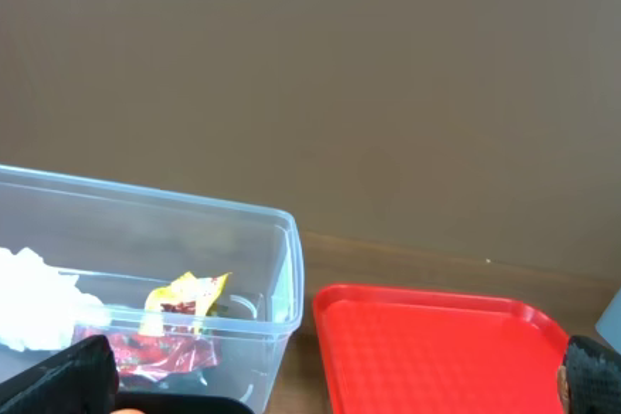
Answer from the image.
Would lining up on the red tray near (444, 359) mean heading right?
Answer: Yes.
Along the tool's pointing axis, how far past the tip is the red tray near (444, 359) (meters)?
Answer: 0.271 m along the approach axis.
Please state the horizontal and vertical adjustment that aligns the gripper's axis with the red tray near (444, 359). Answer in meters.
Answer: Go 0.103 m right and 0.276 m down.
